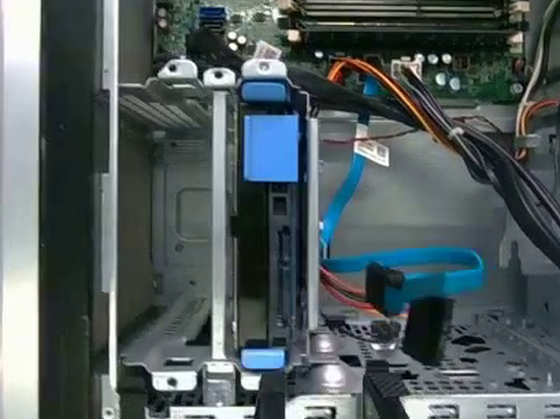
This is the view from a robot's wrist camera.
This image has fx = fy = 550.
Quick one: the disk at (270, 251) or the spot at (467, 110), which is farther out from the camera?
The spot at (467, 110) lies farther out.
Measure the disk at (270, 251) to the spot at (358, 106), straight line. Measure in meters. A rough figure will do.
They're about 0.12 metres apart.
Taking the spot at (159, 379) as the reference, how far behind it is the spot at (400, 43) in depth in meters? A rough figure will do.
The spot at (400, 43) is 0.12 metres farther back.
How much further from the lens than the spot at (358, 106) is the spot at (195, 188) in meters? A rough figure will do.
By about 0.07 metres.
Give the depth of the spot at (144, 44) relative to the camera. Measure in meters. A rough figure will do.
0.33 metres or so.
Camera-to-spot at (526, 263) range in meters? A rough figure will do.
Looks like 0.31 metres.
